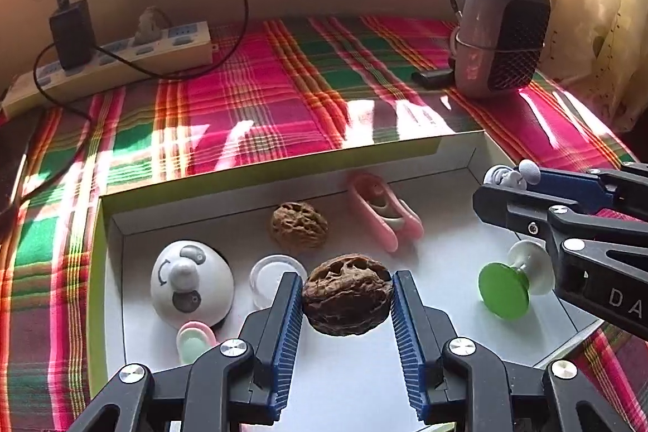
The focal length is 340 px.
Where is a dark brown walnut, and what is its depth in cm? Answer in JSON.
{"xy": [346, 302], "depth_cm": 10.5}
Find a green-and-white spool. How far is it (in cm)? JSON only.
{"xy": [509, 281], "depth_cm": 14.8}
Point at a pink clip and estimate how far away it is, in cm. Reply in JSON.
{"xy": [386, 212], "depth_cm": 18.9}
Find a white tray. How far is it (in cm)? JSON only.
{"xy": [345, 400], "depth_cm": 13.1}
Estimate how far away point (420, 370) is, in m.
0.072
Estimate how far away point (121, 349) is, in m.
0.125
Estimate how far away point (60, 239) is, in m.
0.161
